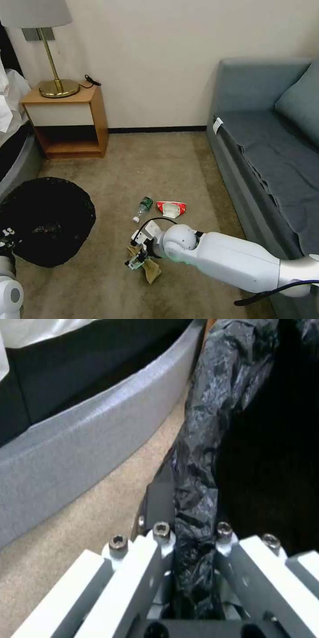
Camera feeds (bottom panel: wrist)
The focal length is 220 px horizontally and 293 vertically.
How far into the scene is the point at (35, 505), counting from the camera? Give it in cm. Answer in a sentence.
In camera coordinates, the point at (35, 505) has a depth of 49.0 cm.
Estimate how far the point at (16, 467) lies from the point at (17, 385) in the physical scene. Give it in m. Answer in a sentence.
As the crow flies, the point at (17, 385) to the point at (16, 467) is 0.118 m.
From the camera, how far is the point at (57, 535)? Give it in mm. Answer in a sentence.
The distance between the lens and the point at (57, 535) is 522 mm.
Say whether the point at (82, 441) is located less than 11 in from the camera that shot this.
No
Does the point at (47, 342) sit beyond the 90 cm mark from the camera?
No
